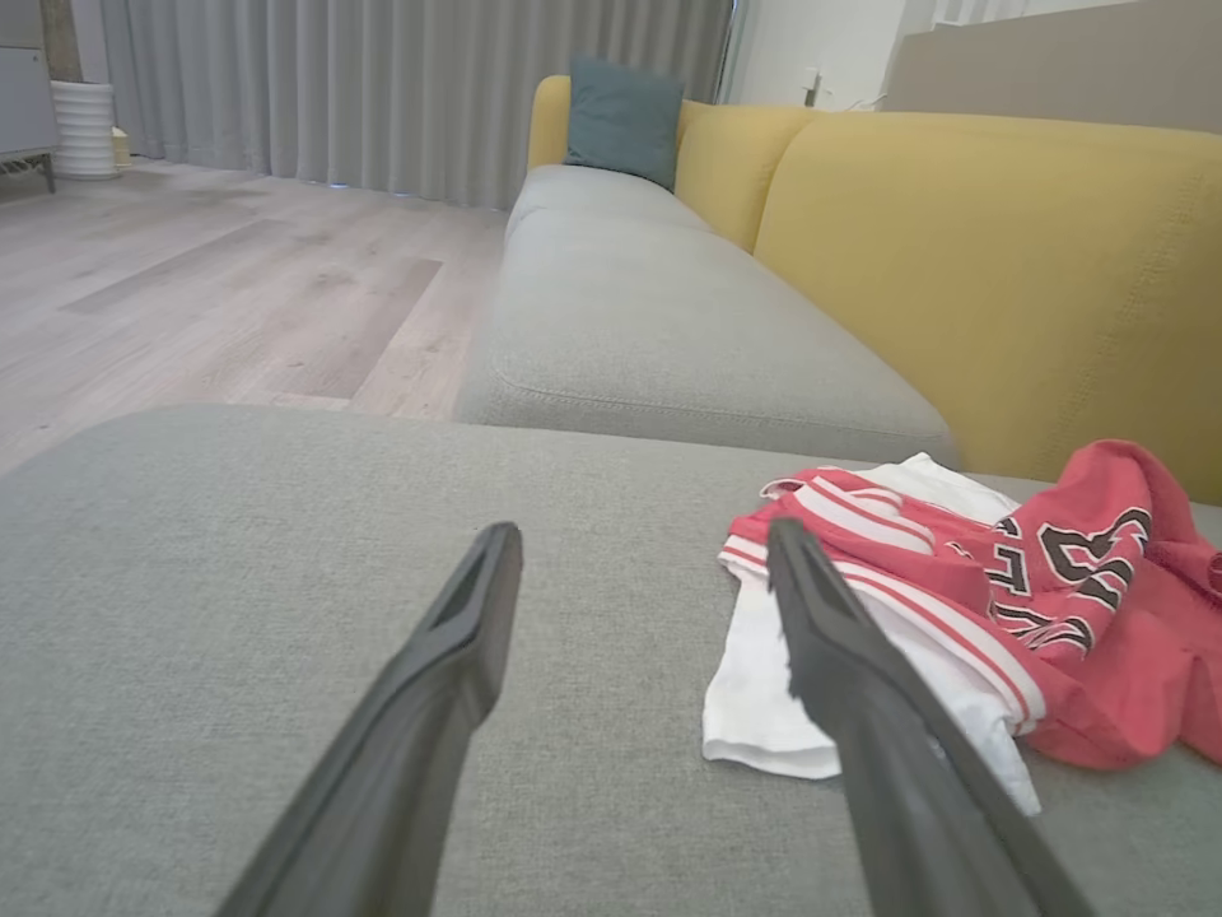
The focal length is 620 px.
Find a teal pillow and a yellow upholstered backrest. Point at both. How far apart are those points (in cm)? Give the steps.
Teal pillow: at (625, 99), depth ≈ 243.2 cm
Yellow upholstered backrest: at (1095, 275), depth ≈ 60.6 cm
Difference in the image plane ≈ 141.7 cm
Depth difference = 243.2 − 60.6 = 182.6 cm
Distance = √(difference in the image plane² + depth difference²) = √(141.7² + 182.6²) = 231.1 cm
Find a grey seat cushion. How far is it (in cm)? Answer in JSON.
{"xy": [106, 657], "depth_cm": 22.4}
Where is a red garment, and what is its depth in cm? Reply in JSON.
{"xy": [1164, 651], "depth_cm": 27.3}
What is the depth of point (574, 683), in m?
0.245
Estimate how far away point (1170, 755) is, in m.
0.259
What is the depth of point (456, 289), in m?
1.964
